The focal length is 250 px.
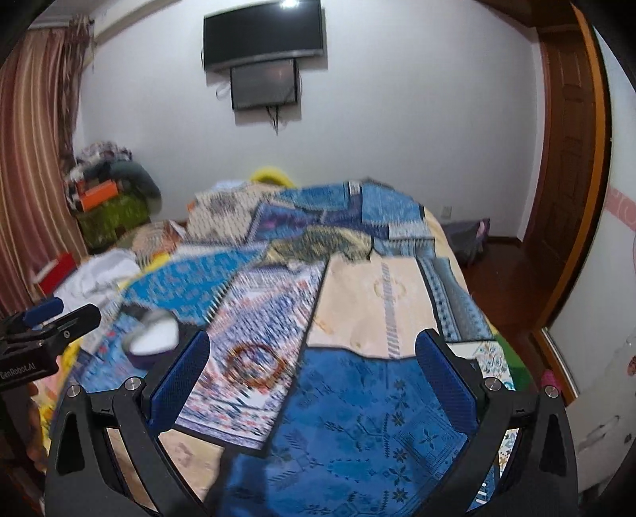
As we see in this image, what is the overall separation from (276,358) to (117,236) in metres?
1.418

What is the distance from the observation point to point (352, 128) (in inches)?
51.66

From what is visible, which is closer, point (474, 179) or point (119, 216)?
point (119, 216)

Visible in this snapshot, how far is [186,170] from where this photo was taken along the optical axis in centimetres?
148.1

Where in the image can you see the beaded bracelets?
(256, 365)

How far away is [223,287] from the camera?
1.320ft

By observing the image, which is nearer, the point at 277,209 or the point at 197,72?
the point at 277,209

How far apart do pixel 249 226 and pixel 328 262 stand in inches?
15.23

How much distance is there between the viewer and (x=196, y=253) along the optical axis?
2.133 feet

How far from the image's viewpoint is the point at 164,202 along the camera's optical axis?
1608mm

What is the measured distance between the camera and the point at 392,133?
1.309 metres

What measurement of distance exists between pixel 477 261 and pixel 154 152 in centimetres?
247.2

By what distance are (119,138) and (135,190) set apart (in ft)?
1.717

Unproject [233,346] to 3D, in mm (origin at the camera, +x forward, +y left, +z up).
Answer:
(257, 86, -94)

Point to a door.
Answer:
(564, 167)

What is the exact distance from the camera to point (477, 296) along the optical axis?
122.4 centimetres

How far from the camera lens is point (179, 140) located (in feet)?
4.474

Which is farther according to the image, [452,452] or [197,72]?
[197,72]

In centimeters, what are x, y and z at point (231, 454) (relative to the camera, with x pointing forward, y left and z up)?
(13.3, 5.8, -14.0)

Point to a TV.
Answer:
(262, 35)
